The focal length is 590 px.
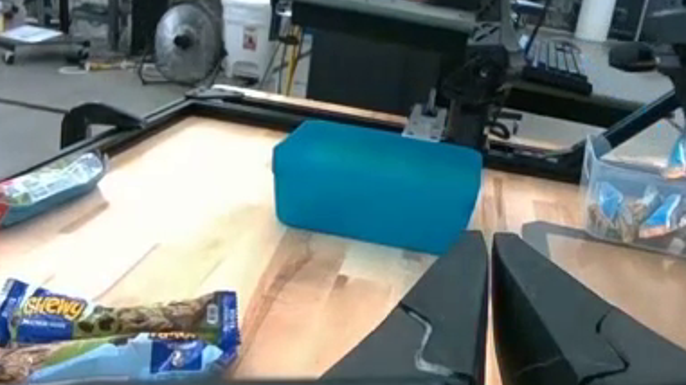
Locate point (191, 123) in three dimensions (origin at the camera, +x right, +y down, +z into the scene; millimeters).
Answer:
(-198, -94, 817)

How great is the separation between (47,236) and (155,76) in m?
3.57

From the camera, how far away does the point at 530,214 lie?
67.4cm

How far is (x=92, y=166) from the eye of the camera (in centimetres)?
57.5

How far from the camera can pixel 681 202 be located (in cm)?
60.5

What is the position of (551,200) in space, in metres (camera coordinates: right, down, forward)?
(0.270, 0.011, 0.725)

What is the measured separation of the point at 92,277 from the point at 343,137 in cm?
27.3

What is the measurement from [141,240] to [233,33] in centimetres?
320.4

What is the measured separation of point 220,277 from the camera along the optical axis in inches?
18.67

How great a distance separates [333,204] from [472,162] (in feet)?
0.48

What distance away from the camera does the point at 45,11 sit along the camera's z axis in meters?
3.98

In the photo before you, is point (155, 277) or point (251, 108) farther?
point (251, 108)

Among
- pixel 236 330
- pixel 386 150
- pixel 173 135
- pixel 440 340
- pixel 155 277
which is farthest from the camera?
pixel 173 135

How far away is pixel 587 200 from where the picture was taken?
2.096 ft

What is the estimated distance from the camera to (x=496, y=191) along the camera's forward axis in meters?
0.74

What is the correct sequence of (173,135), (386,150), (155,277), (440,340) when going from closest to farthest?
(440,340), (155,277), (386,150), (173,135)

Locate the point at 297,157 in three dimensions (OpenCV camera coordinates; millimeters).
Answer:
(-38, -32, 536)

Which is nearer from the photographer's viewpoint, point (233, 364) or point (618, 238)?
point (233, 364)

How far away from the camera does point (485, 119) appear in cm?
74.9

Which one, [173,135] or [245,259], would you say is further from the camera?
[173,135]

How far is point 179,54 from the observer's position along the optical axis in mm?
3606

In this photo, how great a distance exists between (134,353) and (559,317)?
0.33 meters

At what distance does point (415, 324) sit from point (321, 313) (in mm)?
380
